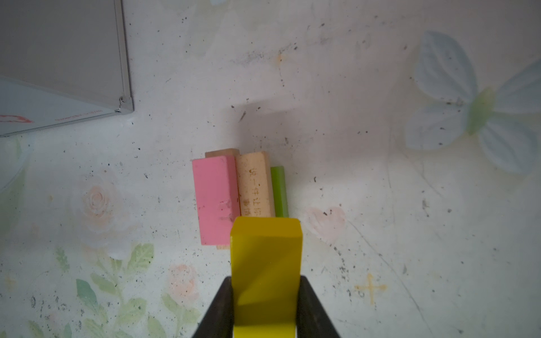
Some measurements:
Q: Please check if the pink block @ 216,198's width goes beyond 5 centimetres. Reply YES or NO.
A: NO
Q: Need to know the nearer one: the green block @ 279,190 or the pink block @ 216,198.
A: pink block
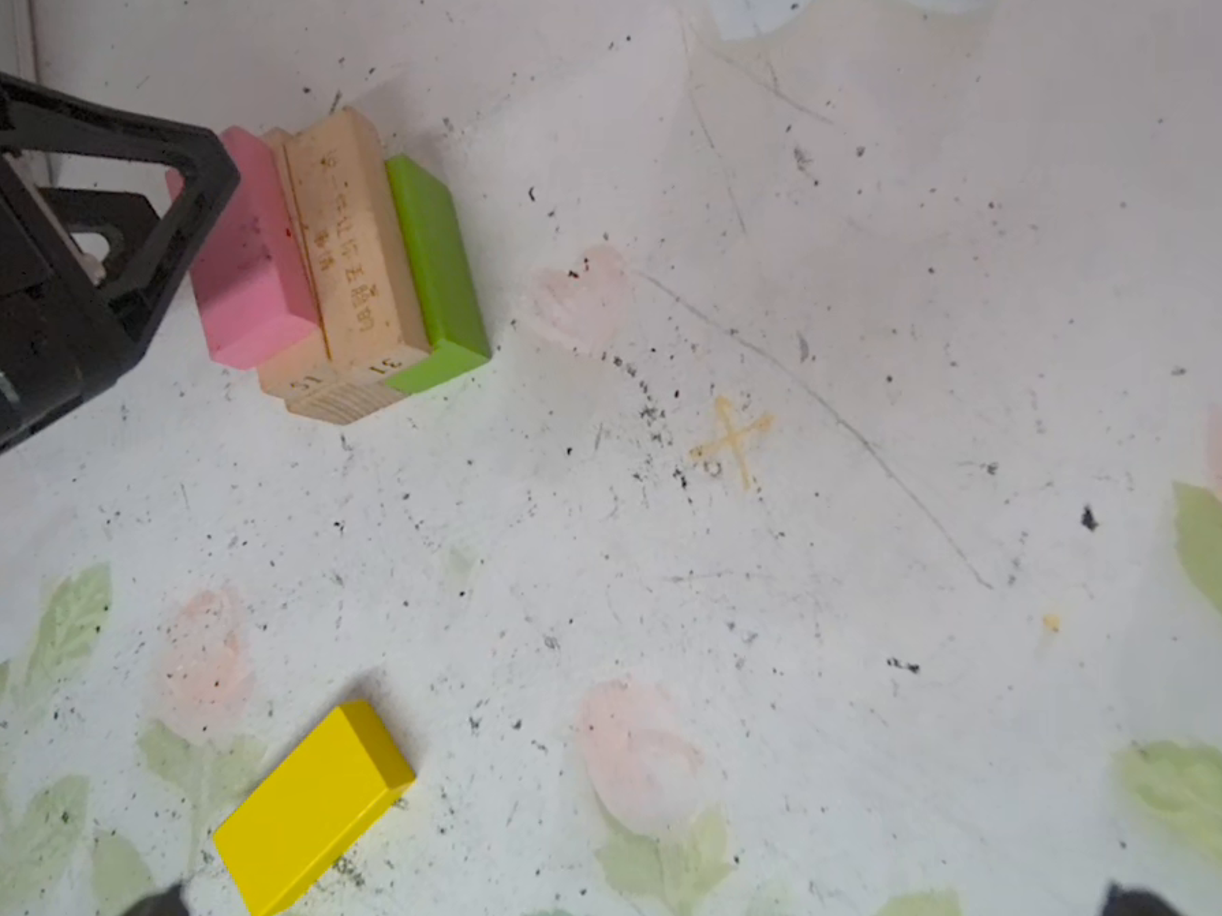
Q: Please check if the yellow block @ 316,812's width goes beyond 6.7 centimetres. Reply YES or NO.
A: NO
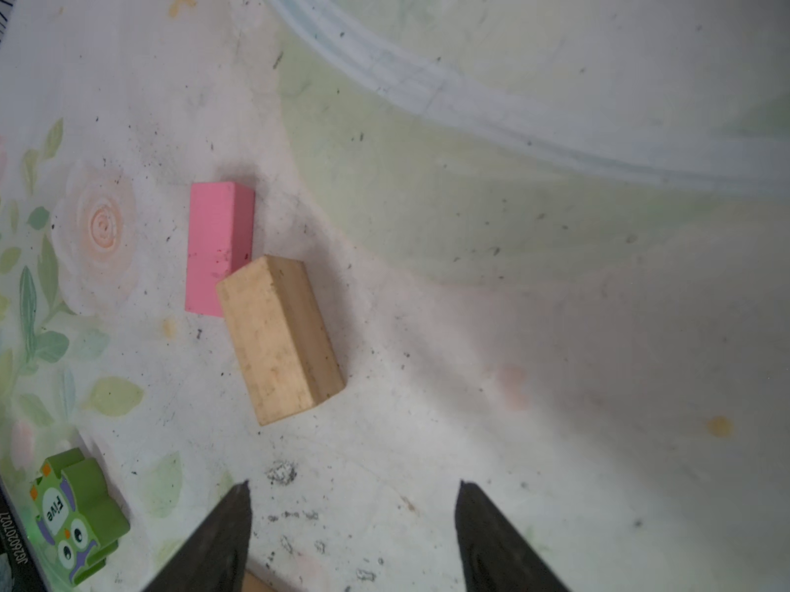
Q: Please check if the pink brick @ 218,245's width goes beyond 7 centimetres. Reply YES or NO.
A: NO
